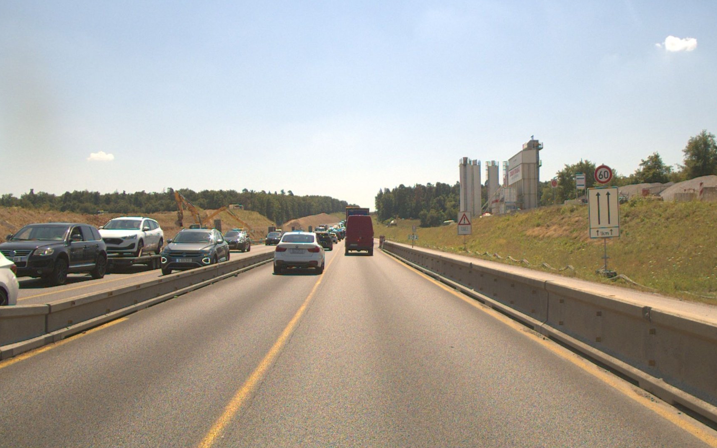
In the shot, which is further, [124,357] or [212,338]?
[212,338]

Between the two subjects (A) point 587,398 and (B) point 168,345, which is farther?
(B) point 168,345

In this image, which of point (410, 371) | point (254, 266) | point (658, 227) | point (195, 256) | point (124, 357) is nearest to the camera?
point (410, 371)

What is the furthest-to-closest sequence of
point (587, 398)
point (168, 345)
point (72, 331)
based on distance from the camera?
point (72, 331)
point (168, 345)
point (587, 398)

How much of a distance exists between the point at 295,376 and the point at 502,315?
6.53 m

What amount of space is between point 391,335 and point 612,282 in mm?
15516

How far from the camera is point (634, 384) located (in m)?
6.92

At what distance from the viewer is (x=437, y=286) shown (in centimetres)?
1964

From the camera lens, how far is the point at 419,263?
95.4 ft

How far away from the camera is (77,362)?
26.3 feet

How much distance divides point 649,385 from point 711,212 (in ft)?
94.6

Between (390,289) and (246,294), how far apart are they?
411cm

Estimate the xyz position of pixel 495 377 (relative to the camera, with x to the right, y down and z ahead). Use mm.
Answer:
(1461, 1563, 7165)

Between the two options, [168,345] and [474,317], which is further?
[474,317]

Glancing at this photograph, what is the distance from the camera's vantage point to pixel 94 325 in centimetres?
1064

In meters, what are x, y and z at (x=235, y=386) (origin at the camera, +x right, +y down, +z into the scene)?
(-1.23, 1.55, 6.81)

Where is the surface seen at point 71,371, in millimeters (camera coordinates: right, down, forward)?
(-3121, 1532, 7454)

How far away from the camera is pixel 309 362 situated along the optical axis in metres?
8.07

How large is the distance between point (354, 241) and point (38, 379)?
3877 centimetres

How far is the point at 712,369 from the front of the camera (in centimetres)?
566

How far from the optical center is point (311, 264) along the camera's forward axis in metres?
24.0

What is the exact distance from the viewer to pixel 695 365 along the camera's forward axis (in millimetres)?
5962

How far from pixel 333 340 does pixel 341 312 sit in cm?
331
